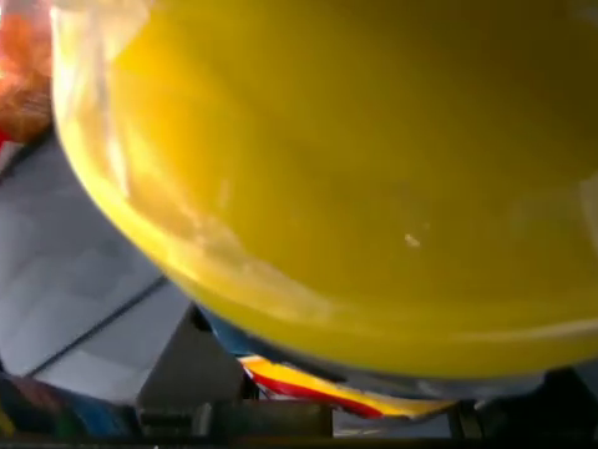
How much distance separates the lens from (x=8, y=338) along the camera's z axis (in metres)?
0.266

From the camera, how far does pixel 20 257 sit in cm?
29.9

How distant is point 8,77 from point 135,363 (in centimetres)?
23.2

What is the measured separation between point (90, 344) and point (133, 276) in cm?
5.0

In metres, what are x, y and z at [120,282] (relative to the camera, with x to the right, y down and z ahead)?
(-0.122, 0.040, 0.284)

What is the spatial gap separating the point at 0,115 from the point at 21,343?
179 millimetres

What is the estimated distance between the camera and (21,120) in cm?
33.5

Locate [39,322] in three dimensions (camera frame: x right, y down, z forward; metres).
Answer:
(-0.169, 0.064, 0.272)

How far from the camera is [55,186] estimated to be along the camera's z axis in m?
0.333

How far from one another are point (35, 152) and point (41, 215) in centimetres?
6.9

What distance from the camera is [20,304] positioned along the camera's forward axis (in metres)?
0.279

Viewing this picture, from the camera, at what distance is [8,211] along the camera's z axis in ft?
1.055

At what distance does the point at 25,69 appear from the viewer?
1.006 ft

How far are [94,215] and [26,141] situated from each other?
10.0cm

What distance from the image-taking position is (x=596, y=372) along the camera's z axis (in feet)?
0.773

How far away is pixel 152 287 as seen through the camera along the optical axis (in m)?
0.281

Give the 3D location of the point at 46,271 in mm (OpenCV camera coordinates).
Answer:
(-177, 33, 292)
